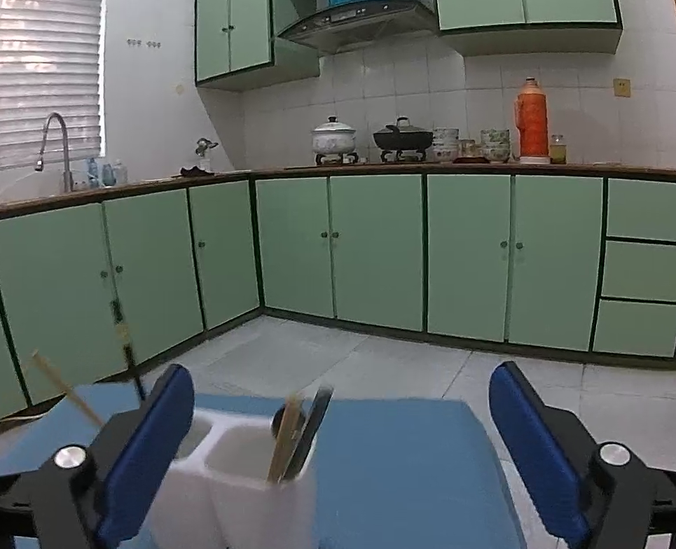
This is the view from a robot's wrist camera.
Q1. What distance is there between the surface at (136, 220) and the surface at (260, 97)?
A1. 149 cm.

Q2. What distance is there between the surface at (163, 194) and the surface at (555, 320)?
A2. 170 cm.

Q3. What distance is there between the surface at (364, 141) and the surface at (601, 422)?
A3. 188 cm.

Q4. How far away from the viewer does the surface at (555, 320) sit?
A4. 155 cm.

